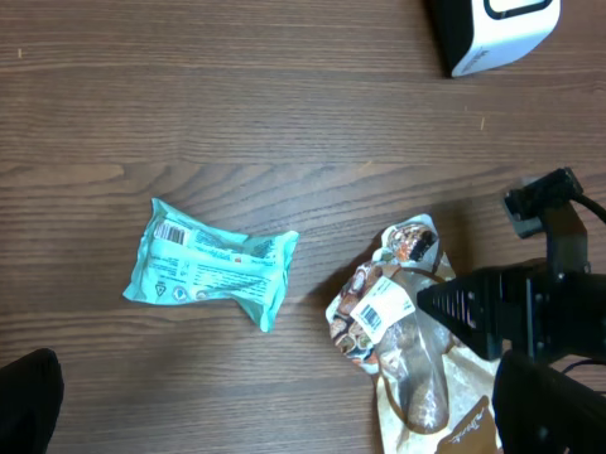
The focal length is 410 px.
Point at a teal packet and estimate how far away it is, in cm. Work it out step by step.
Location: (201, 264)
Opposite edges: (139, 248), (287, 284)
Size in the image = sqrt((287 - 139)**2 + (284 - 248)**2) = 152 px
True size ~ 11.8 cm
Distance = focal length * true size / size in the image = 410 * 11.8 / 152 = 31.8 cm
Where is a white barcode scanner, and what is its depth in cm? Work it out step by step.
Location: (490, 30)
Opposite edges: (439, 38), (544, 38)
Size in the image = 544 - 439 = 105 px
True size ~ 9.2 cm
Distance = focal length * true size / size in the image = 410 * 9.2 / 105 = 35.9 cm
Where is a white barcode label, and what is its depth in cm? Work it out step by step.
Location: (384, 307)
Opposite edges: (361, 325), (403, 290)
Size in the image = sqrt((403 - 361)**2 + (325 - 290)**2) = 55 px
True size ~ 4.8 cm
Distance = focal length * true size / size in the image = 410 * 4.8 / 55 = 35.8 cm
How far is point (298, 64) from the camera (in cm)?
38.2
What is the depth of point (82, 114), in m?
0.348
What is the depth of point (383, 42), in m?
0.398
